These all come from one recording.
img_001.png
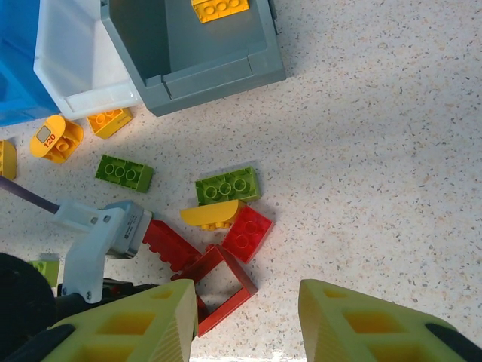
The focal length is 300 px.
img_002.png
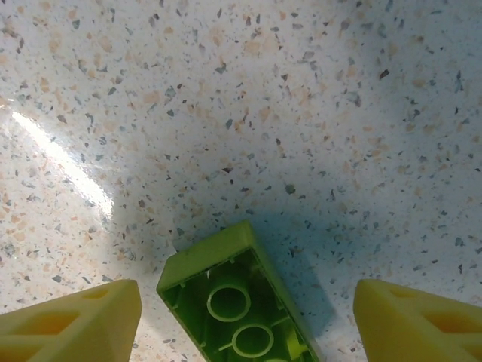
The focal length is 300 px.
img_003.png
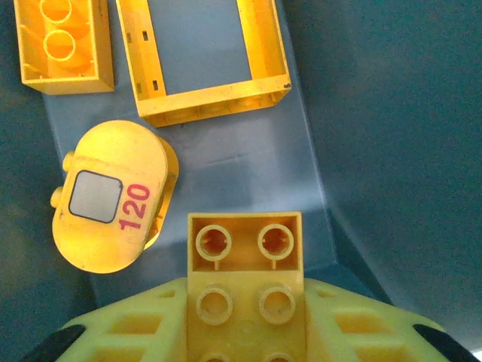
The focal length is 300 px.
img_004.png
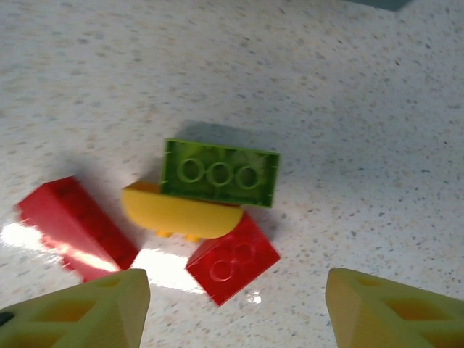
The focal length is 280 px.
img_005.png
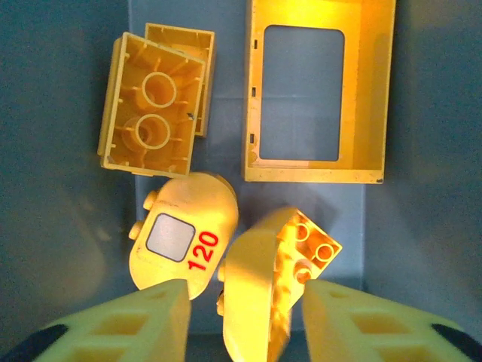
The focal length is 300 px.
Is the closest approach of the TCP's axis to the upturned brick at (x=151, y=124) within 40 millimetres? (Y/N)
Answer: N
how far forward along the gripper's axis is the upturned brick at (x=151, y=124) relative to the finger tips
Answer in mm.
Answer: 45 millimetres
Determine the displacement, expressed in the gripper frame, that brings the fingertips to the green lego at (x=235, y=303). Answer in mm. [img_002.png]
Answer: left 3 millimetres, down 2 millimetres, back 3 millimetres
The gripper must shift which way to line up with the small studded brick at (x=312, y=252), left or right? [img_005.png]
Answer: right
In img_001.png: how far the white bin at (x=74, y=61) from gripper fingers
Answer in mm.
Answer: 421 millimetres
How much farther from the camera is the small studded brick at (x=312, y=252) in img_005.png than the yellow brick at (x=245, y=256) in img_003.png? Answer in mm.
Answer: 66 millimetres
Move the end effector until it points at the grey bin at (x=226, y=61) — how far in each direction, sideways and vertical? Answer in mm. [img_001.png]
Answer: left 18 millimetres, up 52 millimetres
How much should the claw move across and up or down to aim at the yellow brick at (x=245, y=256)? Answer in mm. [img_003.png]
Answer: left 0 millimetres, up 19 millimetres
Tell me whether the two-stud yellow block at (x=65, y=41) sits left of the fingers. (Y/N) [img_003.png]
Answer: Y
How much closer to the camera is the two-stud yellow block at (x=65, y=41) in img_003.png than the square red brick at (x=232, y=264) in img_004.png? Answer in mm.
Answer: 32 millimetres
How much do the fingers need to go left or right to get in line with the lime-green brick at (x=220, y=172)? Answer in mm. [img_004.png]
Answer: left 9 millimetres
